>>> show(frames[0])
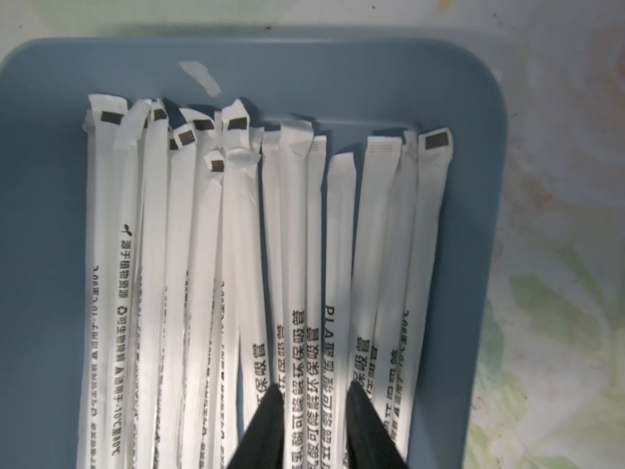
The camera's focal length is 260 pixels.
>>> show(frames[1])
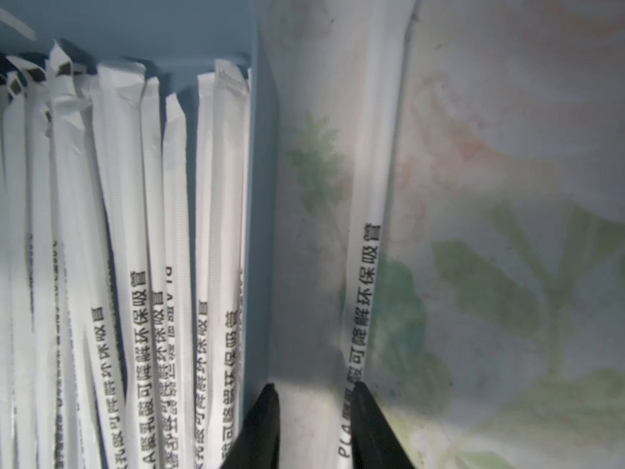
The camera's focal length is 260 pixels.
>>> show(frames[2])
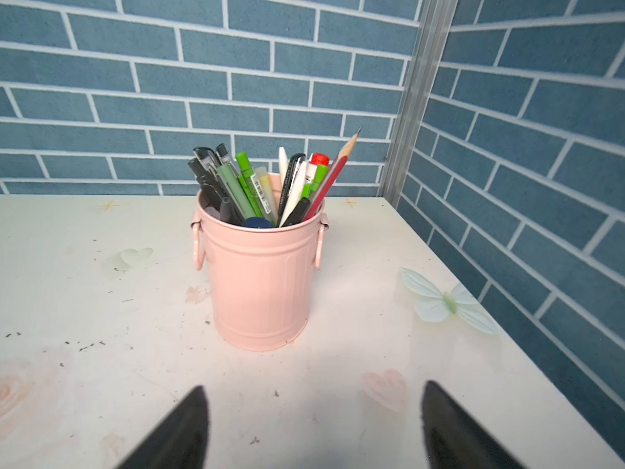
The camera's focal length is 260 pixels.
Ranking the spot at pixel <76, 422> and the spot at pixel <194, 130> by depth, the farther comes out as the spot at pixel <194, 130>.
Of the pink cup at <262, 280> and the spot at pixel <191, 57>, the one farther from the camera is the spot at pixel <191, 57>.
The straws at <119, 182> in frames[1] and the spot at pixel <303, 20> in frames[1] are 9.4 centimetres apart.
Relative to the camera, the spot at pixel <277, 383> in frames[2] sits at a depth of 20.7 centimetres.
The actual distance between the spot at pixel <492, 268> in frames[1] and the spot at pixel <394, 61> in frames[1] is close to 7.9 centimetres.
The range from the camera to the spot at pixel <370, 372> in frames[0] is 11.9 centimetres.
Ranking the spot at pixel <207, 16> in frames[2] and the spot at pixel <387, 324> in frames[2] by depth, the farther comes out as the spot at pixel <207, 16> in frames[2].
